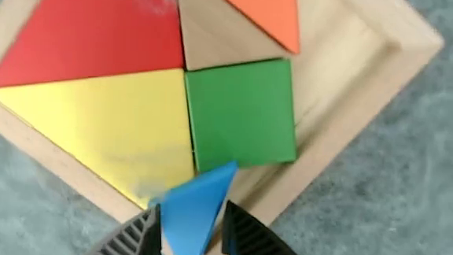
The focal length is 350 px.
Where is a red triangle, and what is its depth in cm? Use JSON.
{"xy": [91, 27], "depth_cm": 11.7}
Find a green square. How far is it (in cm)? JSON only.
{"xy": [241, 113], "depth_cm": 12.3}
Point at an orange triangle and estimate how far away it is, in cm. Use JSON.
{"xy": [264, 3], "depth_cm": 11.3}
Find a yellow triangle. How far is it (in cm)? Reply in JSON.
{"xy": [107, 125], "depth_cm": 12.6}
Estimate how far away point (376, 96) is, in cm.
12.6
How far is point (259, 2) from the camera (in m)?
0.113
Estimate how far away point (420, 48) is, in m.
0.118
